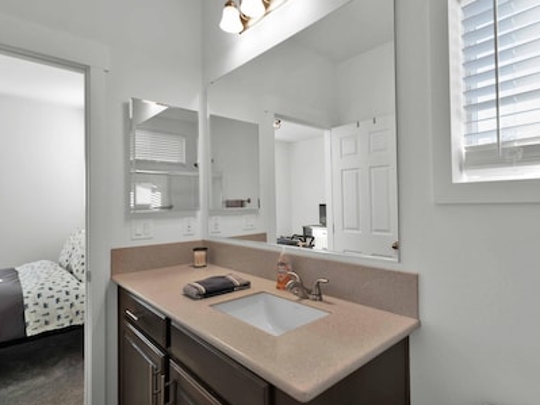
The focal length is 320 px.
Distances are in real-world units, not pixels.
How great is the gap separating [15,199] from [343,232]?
4455 mm

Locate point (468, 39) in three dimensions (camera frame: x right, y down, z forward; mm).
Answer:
(609, -494, 879)

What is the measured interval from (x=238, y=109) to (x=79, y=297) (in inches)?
86.6

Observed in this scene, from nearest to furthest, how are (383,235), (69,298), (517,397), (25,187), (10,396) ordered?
(517,397)
(383,235)
(10,396)
(69,298)
(25,187)

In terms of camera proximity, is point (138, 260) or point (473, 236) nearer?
point (473, 236)

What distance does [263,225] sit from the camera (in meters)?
1.70

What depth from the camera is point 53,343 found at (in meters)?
3.28

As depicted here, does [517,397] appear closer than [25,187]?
Yes

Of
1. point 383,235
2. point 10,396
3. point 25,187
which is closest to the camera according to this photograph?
point 383,235

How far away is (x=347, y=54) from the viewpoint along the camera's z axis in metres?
1.20

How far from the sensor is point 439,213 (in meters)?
0.92

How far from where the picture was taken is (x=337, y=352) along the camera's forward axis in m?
0.81

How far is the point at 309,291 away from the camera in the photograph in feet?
4.22

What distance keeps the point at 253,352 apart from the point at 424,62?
0.99 m

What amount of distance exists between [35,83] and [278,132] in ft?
11.4

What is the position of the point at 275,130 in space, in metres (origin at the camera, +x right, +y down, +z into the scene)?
(0.04, -0.35, 1.57)

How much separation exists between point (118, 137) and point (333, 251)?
1.35 m

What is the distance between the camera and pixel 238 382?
2.83 feet

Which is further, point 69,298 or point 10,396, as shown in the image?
point 69,298

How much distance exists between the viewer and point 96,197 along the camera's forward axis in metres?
1.81

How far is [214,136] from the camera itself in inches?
81.5

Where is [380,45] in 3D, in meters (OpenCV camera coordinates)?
(0.40, -0.56, 1.07)

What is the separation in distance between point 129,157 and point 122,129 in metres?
0.16
